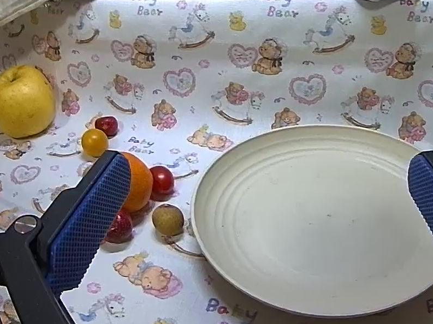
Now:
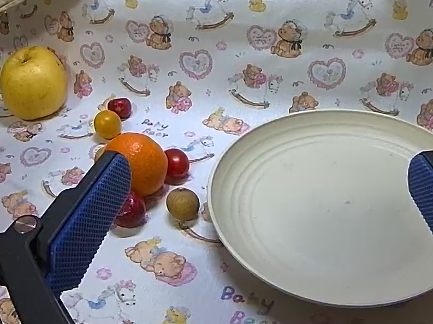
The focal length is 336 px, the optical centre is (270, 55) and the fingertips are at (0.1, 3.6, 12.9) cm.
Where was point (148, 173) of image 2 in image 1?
[135, 189]
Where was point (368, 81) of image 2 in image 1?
[348, 95]
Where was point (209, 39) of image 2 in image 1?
[192, 58]
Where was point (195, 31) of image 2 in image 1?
[178, 50]
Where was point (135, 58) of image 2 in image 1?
[121, 77]
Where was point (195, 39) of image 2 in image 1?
[178, 57]
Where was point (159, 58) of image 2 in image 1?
[144, 77]
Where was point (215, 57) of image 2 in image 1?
[199, 75]
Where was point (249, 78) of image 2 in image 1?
[231, 95]
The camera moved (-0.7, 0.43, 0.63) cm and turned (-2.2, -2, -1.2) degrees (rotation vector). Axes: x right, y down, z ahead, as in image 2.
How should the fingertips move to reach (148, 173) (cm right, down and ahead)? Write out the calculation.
Match in image 1: (135, 189)
Lens distortion: too large to triangulate
Estimated depth ≈ 21.4 cm
Right of the camera ≈ -8.5 cm
Down from the camera ≈ 8.2 cm
From the fingertips = (right, down, depth) − fingertips = (-8.5, 8.2, 21.4) − (0.1, 3.6, 12.9) = (-8.6, 4.6, 8.5) cm
Is that point where the fingertips would close? no
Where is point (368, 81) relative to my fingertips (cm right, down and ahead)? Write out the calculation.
Match in image 1: (348, 95)
Lens distortion: small
With the camera's turn undone = (348, 95) rotated by (2.2, 2, 1.2) degrees = (359, 84)
Shift in x = 359 − 368 = -9 px, too small to triangulate
Estimated depth ≈ 31.8 cm
Right of the camera ≈ 9.6 cm
Down from the camera ≈ 2.4 cm
From the fingertips = (right, down, depth) − fingertips = (9.6, 2.4, 31.8) − (0.1, 3.6, 12.9) = (9.5, -1.2, 18.9) cm
Is that point where the fingertips would close? no
